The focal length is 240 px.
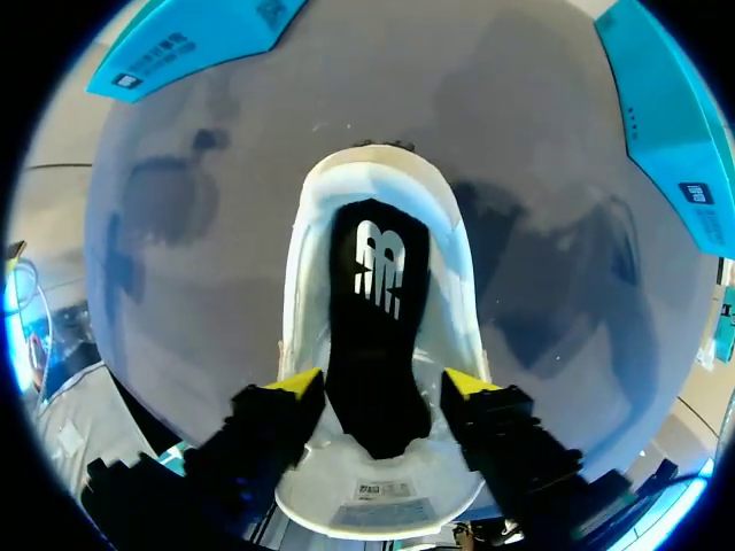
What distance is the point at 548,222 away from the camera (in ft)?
0.543

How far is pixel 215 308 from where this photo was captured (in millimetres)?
204

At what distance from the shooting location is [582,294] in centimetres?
17.5

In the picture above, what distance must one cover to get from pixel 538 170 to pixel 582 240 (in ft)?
0.255

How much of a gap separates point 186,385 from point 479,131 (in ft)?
1.498

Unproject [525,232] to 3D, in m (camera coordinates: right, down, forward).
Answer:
(0.115, -0.041, 0.169)

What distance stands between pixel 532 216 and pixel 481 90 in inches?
4.66

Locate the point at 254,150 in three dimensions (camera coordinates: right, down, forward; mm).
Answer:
(-114, -116, 169)

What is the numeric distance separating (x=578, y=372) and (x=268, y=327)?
1.085 feet

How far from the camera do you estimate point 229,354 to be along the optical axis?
0.703 ft

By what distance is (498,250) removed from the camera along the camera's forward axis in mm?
174

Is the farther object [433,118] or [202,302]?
[202,302]

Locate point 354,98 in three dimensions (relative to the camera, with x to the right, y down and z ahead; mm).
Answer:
(-24, -151, 155)

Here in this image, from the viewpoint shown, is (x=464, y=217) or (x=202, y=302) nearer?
(x=464, y=217)

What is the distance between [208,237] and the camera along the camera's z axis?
7.42 inches

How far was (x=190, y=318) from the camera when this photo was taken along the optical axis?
21.1 cm

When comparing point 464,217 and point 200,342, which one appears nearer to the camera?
point 464,217

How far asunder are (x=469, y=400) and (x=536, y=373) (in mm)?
177

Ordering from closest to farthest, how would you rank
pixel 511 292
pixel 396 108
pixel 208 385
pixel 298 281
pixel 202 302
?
pixel 298 281, pixel 396 108, pixel 511 292, pixel 202 302, pixel 208 385

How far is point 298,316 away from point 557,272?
206 millimetres

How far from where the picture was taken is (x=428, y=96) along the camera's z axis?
0.151 metres

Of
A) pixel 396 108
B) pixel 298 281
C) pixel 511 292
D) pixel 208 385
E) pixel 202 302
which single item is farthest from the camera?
pixel 208 385

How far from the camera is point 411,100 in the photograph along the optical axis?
0.502ft
